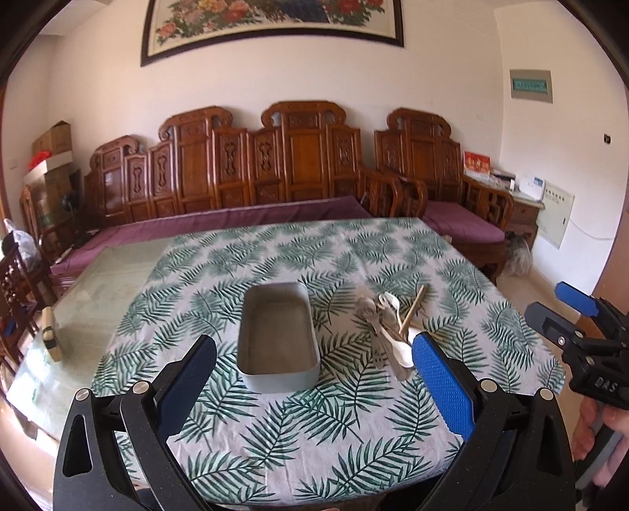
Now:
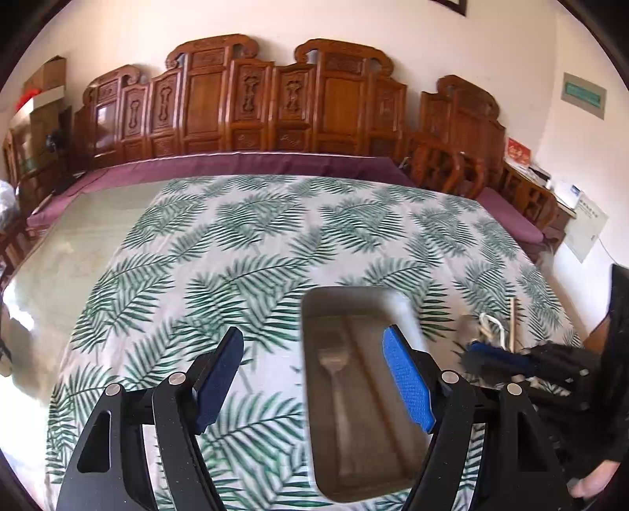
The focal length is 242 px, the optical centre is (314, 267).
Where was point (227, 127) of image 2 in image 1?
[216, 188]
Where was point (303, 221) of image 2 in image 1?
[262, 255]
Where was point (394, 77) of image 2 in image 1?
[347, 123]
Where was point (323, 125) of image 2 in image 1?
[293, 177]
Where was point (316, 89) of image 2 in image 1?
[283, 147]
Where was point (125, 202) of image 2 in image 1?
[144, 253]
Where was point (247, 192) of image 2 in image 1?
[228, 241]
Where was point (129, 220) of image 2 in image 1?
[149, 264]
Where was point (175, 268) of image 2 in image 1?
[183, 289]
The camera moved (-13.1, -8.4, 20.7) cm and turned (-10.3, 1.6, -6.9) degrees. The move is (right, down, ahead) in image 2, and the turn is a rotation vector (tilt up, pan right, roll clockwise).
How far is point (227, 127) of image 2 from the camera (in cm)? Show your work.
Same point in image 1: (216, 188)
Lens distortion: too large to triangulate
Depth ≈ 101.4 cm
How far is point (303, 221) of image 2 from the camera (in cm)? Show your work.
Same point in image 1: (262, 255)
Lens distortion: small
With the camera's turn undone = (262, 255) rotated by (10.3, -1.6, 6.9) degrees = (258, 204)
Disparity in x = 258 - 303 = -45 px
Pixels from centre = 258 - 314 = -56 px
Depth = (focal length · move right - pixels from centre · move ahead) / disparity = (242 · (-13.1) - (-56) · 20.7) / (-45) = (-3170.2 - (-1159.2)) / (-45) = -2011 / (-45) = 44.7 cm
